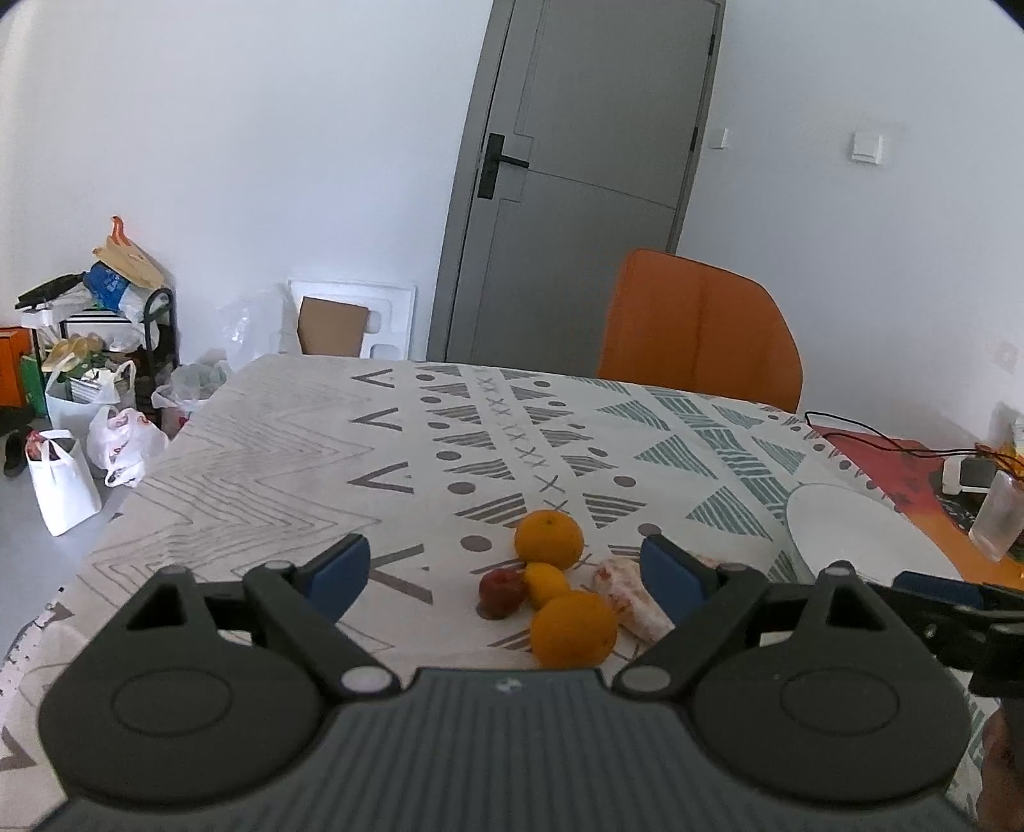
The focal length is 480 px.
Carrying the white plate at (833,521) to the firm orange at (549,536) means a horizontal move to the left in the frame.
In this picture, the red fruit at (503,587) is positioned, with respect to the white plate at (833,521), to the left.
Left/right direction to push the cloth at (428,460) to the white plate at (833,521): right.
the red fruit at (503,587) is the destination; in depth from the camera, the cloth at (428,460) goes closer
